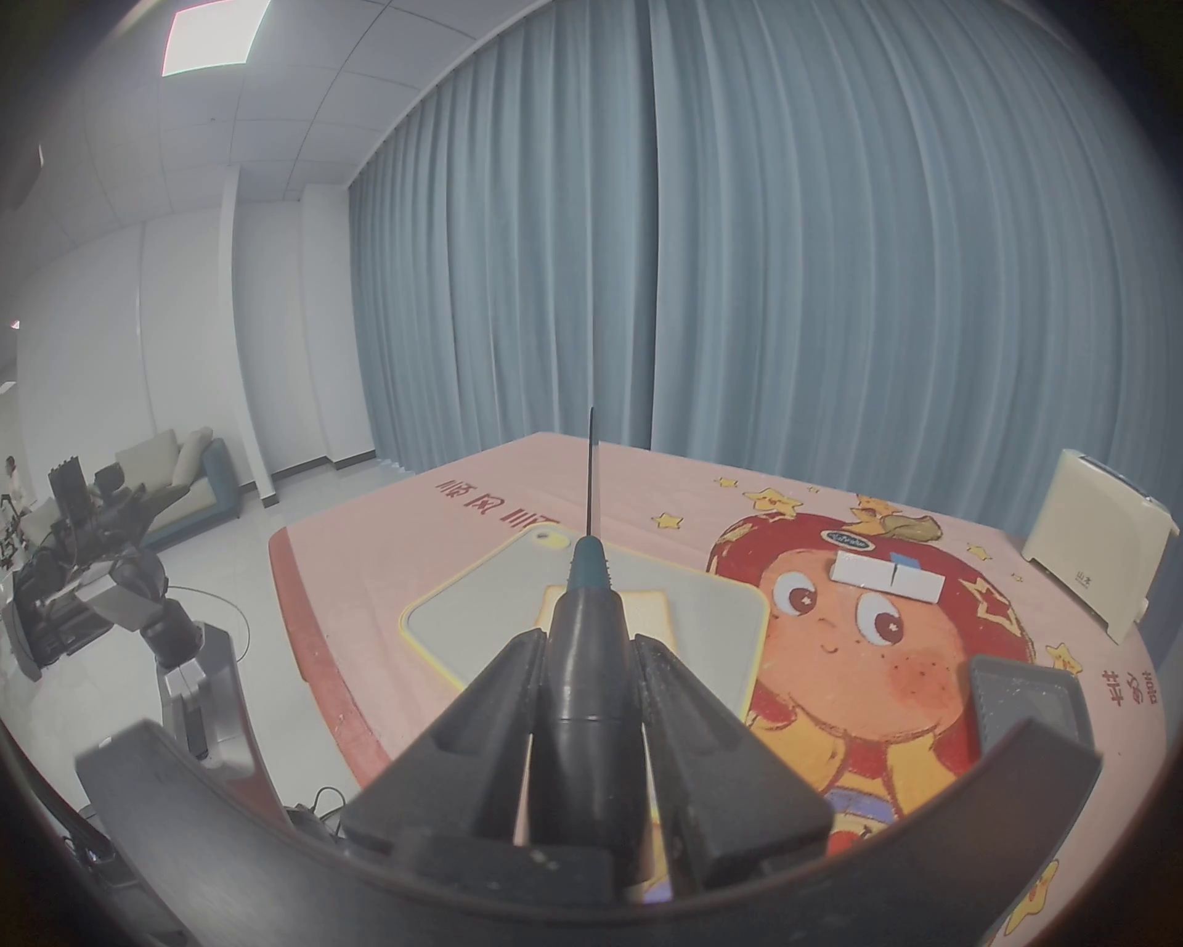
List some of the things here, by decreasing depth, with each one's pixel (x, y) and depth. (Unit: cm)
bread slice: [647, 613], 22.5 cm
gray cutting board: [719, 624], 22.1 cm

